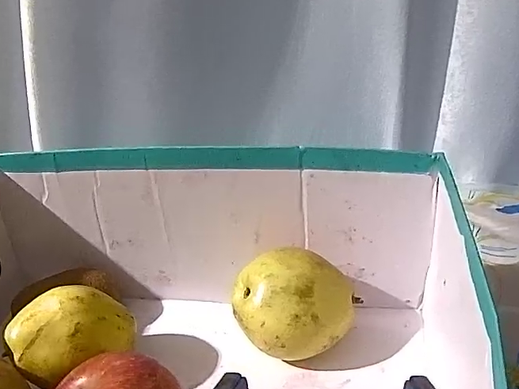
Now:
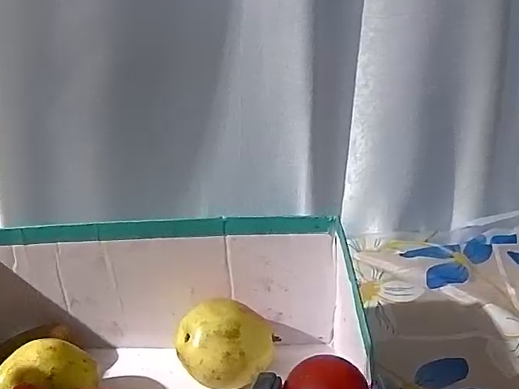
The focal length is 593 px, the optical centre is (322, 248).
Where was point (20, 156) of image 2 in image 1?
[64, 75]
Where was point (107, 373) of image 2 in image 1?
[148, 330]
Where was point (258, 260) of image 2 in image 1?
[340, 202]
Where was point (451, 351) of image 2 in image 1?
out of view
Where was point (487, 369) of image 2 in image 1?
out of view
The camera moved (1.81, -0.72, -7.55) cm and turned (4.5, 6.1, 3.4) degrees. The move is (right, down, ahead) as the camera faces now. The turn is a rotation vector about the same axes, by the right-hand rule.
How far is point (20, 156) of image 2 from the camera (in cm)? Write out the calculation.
In image 1: (64, 75)
Lens distortion: too large to triangulate
Depth by eye ≈ 48.0 cm
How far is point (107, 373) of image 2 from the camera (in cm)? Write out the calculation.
In image 1: (148, 330)
Lens distortion: too large to triangulate
Depth by eye ≈ 41.4 cm
